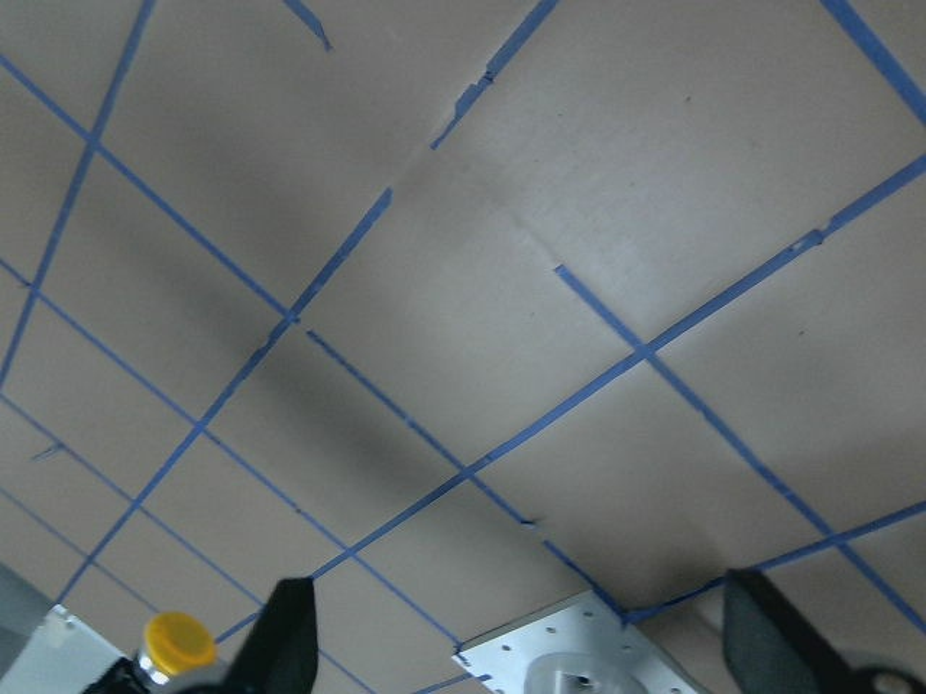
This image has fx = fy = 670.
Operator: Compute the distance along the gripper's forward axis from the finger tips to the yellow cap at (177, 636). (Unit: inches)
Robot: I'd say 11.0 in.
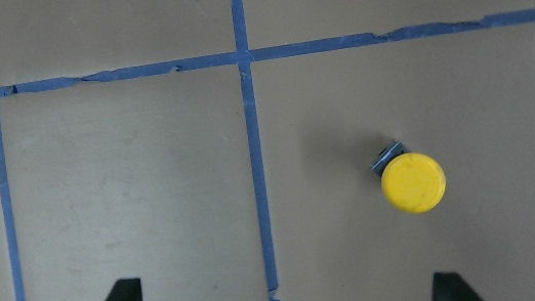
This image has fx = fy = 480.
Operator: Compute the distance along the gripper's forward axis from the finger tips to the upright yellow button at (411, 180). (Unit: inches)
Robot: I'd say 5.8 in.
